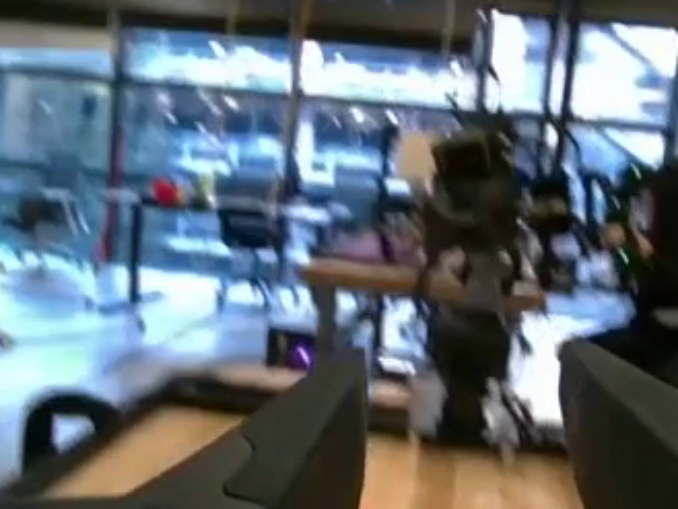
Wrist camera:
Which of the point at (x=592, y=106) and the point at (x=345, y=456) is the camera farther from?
point at (x=592, y=106)
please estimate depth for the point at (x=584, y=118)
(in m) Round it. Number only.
4.5
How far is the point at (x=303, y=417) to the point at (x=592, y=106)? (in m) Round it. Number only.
4.8
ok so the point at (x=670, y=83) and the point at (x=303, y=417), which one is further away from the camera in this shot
point at (x=670, y=83)
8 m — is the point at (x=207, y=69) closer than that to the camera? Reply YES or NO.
YES
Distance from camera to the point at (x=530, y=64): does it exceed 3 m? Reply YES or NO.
YES
